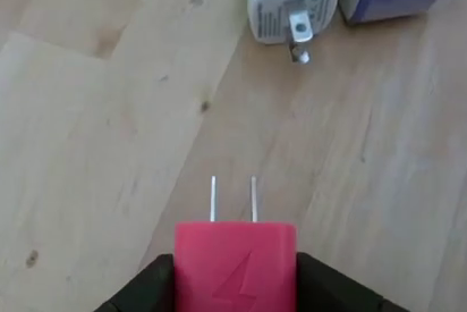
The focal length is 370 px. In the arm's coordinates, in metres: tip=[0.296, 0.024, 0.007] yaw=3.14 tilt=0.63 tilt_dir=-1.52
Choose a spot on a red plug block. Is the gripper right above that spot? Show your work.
Red plug block: at (235, 300)
Going straight down, the gripper lands at: (229, 266)
Offset right in the image ≈ 0.001 m
Offset up in the image ≈ -0.010 m
Image right, in the arm's axes = (cos(yaw), sin(yaw)) = (cos(3.14), sin(3.14)) = (-1.000, 0.002)
Image up, in the arm's axes = (-sin(yaw), cos(yaw)) = (-0.002, -1.000)
Move = offset right * image right + offset up * image up = 0.001 * (-1.000, 0.002) + (-0.010) * (-0.002, -1.000) = (-0.001, 0.010) m
Goal = tip + move = (0.296, 0.024) + (-0.001, 0.010) = (0.295, 0.034) m
Length of the move = sqrt((-0.001)^2 + 0.010^2) = 0.010 m
Lined up (within 0.02 m)? 0.010 < 0.02, so yes
